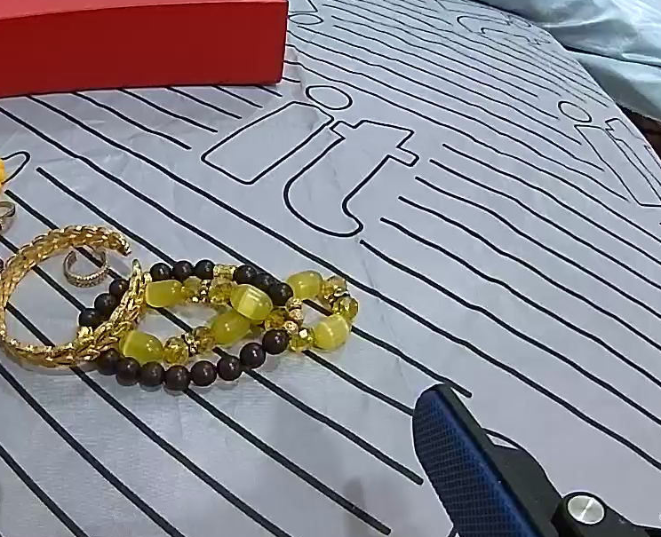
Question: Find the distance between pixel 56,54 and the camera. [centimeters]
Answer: Pixel 56,54 sits about 24.8 centimeters away.

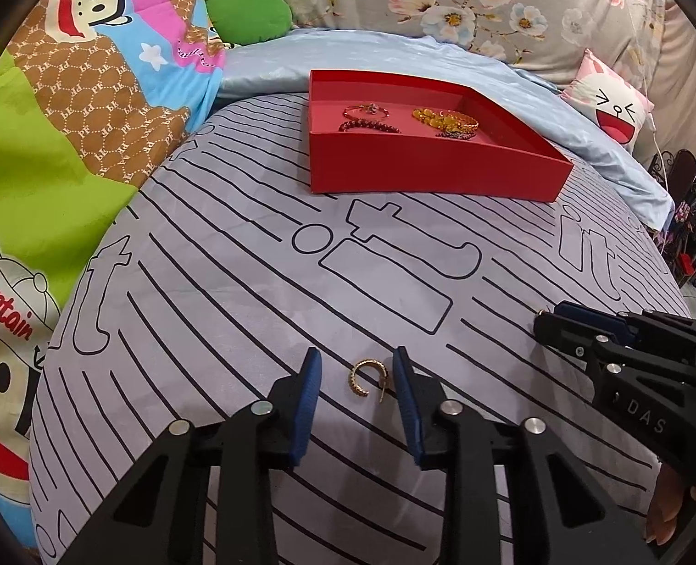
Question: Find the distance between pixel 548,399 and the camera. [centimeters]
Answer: Pixel 548,399 sits about 11.7 centimeters away.

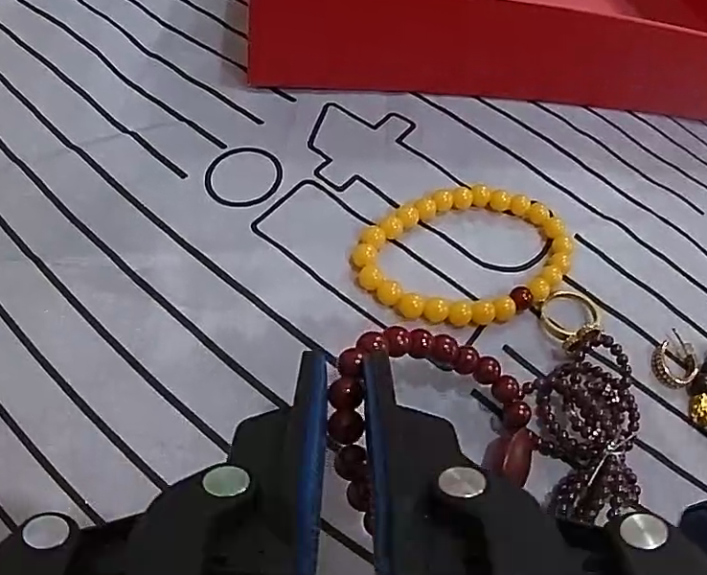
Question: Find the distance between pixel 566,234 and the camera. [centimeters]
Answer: Pixel 566,234 sits about 19.6 centimeters away.

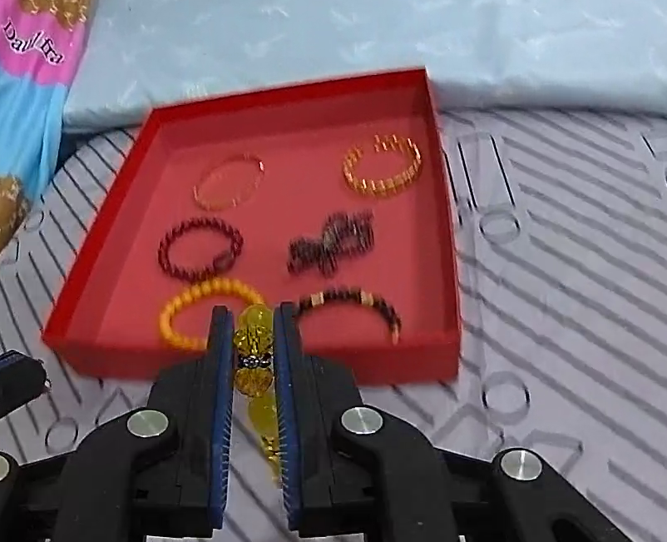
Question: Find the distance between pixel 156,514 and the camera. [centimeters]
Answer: Pixel 156,514 sits about 6.6 centimeters away.

